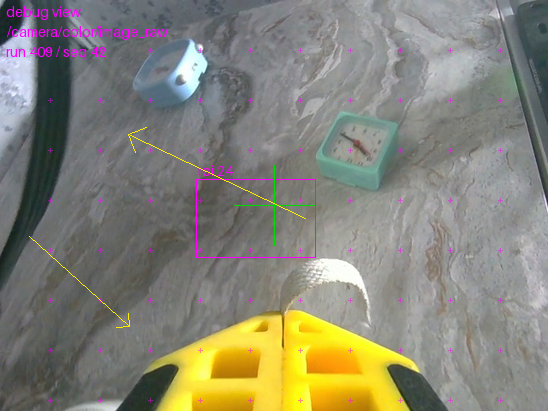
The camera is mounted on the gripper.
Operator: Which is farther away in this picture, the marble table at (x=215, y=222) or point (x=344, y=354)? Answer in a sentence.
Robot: Between the marble table at (x=215, y=222) and point (x=344, y=354), the greater distance from the camera belongs to the marble table at (x=215, y=222).
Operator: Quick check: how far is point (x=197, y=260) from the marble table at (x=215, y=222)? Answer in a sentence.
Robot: The vector from point (x=197, y=260) to the marble table at (x=215, y=222) has a length of 43 millimeters.
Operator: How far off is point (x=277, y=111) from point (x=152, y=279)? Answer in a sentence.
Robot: The distance from point (x=152, y=279) to point (x=277, y=111) is 236 millimeters.
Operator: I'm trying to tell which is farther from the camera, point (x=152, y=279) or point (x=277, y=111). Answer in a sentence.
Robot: Ranking point (x=152, y=279) and point (x=277, y=111) by depth, the farther comes out as point (x=277, y=111).
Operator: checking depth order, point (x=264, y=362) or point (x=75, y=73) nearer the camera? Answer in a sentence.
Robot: Of point (x=264, y=362) and point (x=75, y=73), the camera is closer to point (x=264, y=362).
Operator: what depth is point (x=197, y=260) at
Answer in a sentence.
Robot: The distance from the camera to point (x=197, y=260) comes out to 340 millimeters.
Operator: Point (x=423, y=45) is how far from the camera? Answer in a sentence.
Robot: Relative to the camera, point (x=423, y=45) sits at a depth of 379 millimeters.
